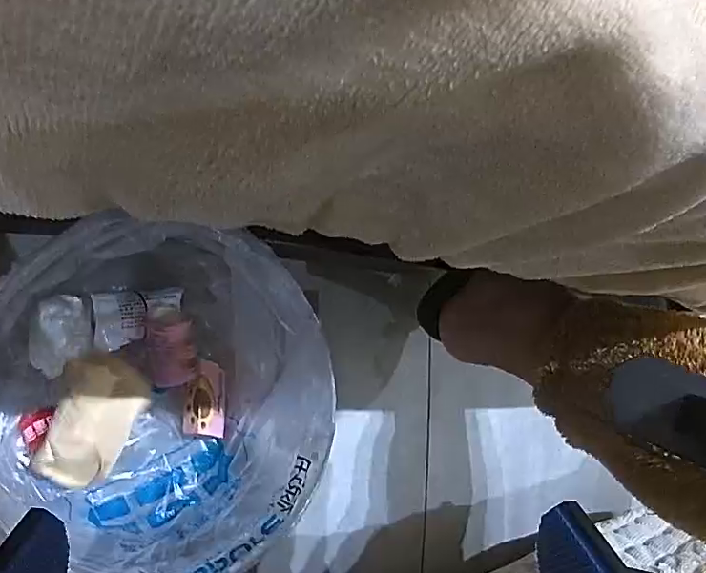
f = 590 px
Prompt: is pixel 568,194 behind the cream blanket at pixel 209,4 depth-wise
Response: Yes.

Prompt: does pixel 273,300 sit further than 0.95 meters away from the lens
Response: No.

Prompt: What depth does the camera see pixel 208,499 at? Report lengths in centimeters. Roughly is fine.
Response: 45 centimeters.

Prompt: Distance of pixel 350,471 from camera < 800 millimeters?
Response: Yes.

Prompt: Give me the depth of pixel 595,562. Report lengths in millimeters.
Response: 89 millimeters.

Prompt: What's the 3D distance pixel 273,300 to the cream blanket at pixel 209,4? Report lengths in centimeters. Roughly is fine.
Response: 33 centimeters.

